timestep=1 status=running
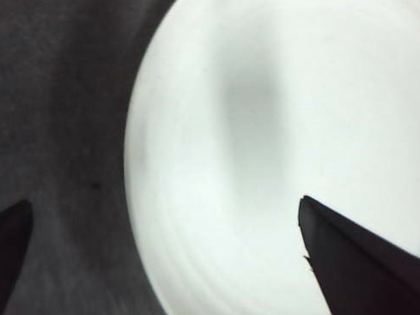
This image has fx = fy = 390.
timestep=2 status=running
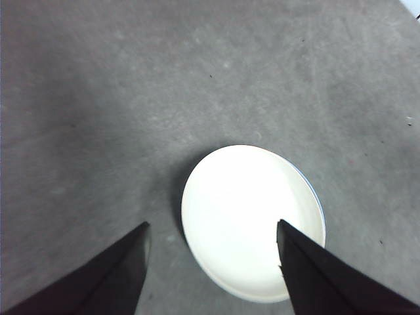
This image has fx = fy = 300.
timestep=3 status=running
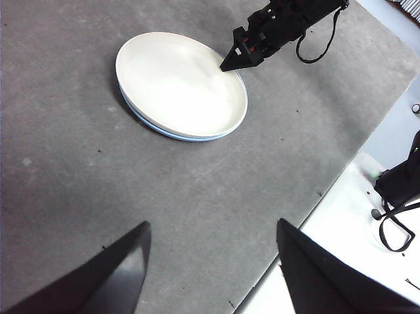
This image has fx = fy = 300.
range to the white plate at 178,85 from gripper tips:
384 millimeters
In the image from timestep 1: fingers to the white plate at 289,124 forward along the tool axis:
74 millimeters
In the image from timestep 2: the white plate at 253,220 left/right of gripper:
Right
